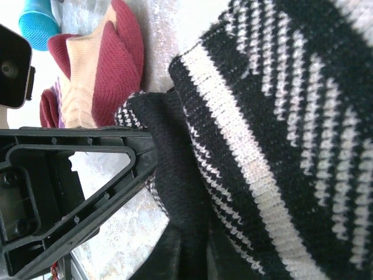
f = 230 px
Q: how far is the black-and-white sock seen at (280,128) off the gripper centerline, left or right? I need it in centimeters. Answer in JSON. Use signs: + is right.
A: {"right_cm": 2.5}
